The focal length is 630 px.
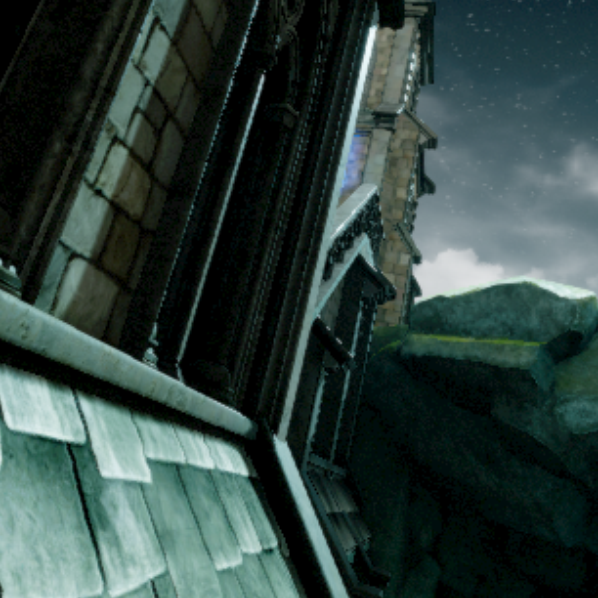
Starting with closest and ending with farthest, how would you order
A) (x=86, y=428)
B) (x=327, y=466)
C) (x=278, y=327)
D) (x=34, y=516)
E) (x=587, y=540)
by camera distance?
(x=34, y=516) < (x=86, y=428) < (x=278, y=327) < (x=327, y=466) < (x=587, y=540)

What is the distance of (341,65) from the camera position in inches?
262

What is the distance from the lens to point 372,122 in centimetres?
2370

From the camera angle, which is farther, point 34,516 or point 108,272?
point 108,272

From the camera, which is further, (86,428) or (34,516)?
(86,428)

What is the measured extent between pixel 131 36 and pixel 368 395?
16005 mm

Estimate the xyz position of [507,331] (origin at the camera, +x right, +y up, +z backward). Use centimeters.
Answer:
(454, -53, -1518)

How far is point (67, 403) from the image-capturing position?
262 cm

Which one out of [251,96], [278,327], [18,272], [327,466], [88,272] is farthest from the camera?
[327,466]

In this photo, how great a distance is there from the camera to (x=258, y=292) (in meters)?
5.53

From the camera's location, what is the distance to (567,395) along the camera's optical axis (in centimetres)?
1420

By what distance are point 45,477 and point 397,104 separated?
78.8ft

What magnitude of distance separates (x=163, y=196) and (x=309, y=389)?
7.81 metres

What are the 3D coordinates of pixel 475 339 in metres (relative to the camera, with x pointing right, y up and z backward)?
(3.94, -0.73, -15.51)

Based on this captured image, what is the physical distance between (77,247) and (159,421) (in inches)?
52.2

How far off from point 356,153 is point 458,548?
12.9 m

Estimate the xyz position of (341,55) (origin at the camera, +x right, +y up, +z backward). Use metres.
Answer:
(0.47, 2.72, -6.68)

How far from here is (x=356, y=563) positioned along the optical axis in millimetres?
13275

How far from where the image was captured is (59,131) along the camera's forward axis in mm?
2331

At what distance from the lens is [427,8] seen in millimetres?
25330

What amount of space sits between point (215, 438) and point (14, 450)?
2804 millimetres

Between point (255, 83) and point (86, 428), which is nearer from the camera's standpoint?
point (86, 428)

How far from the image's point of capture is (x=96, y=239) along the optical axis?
116 inches
